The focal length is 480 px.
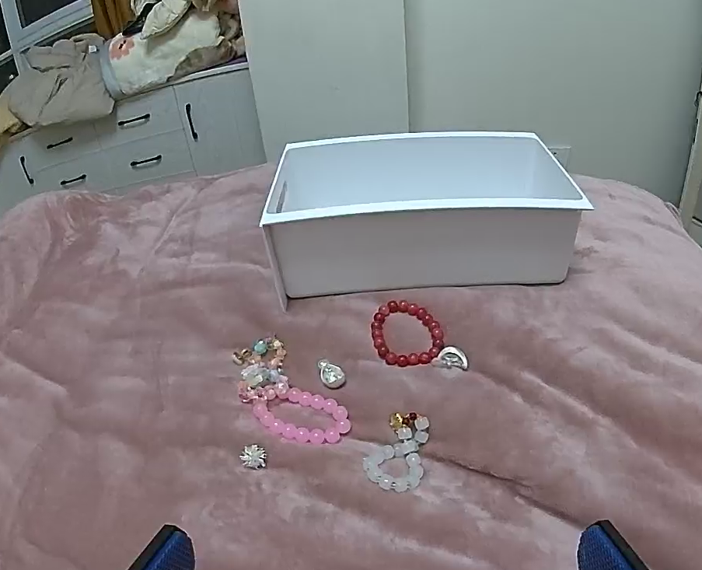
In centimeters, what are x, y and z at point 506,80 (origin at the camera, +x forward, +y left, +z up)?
(118.5, -40.5, 58.3)

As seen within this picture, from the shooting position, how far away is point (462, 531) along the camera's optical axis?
269mm

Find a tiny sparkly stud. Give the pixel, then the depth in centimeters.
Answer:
(251, 456), 33.7 centimeters

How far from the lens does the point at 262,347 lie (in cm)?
43.2

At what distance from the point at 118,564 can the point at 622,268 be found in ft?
1.749

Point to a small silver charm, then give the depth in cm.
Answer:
(453, 359), 38.7 cm

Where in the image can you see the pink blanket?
(28, 404)

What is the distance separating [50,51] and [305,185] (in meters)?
1.764

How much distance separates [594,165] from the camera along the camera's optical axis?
51.08 inches

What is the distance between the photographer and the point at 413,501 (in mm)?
293

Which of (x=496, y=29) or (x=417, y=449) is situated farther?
(x=496, y=29)

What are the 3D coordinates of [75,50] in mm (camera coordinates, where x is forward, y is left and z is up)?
(1535, 1100, 1020)

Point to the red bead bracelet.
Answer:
[406, 334]

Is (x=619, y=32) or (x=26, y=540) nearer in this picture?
(x=26, y=540)

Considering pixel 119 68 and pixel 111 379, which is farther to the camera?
pixel 119 68

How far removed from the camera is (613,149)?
4.111 feet

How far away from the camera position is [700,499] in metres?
0.239

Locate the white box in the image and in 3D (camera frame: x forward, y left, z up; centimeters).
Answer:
(424, 249), at (42.5, -6.5, 3.3)

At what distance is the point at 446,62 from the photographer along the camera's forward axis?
3.846 feet

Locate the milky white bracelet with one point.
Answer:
[397,466]

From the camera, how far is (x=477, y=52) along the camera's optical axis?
114.6 centimetres

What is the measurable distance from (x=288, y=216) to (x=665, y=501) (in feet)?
1.203

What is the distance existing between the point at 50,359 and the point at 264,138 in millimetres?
910
